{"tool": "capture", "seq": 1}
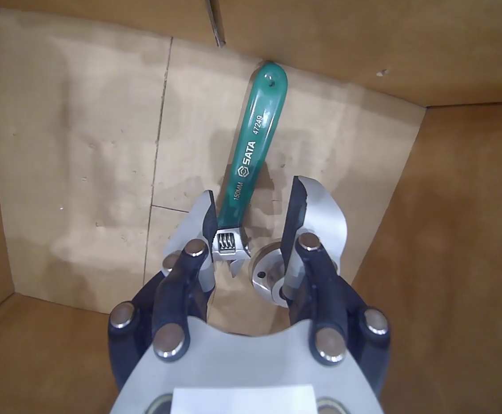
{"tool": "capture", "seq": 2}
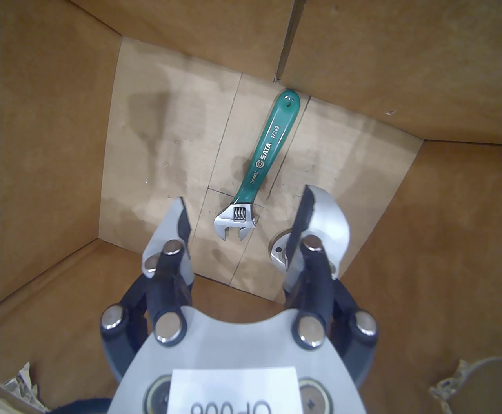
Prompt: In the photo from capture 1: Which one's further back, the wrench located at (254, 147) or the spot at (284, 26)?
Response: the wrench located at (254, 147)

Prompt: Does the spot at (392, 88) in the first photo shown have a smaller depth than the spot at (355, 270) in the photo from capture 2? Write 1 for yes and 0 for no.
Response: 1

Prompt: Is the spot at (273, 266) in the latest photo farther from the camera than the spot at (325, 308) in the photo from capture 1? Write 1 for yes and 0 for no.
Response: 1

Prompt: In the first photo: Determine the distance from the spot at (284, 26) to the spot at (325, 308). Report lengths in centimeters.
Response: 10.2 cm

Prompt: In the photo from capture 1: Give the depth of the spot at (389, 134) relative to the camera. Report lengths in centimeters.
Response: 13.9 cm

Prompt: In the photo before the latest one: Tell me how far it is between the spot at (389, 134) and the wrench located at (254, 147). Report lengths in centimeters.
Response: 9.4 cm

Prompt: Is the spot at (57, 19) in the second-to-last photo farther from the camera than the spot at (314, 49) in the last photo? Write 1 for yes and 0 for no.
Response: 1

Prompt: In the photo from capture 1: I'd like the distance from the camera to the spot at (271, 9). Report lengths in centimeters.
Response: 6.6 cm

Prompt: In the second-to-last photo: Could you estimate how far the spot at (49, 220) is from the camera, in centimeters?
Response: 15.2 cm

